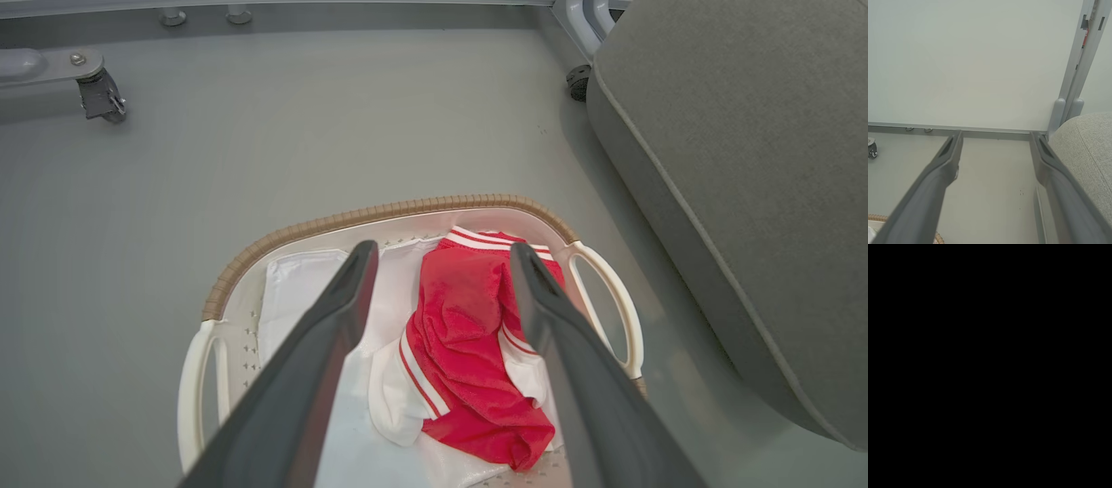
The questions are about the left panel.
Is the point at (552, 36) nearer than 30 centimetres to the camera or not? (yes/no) No.
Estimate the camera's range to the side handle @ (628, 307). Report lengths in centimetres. Around 24.9 centimetres.
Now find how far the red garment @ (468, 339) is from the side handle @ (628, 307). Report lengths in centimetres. Around 12.4 centimetres.
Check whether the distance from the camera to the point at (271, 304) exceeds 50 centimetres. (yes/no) No.
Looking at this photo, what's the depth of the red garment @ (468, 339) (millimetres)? Around 268 millimetres.
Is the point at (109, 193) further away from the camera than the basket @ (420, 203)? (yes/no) Yes.
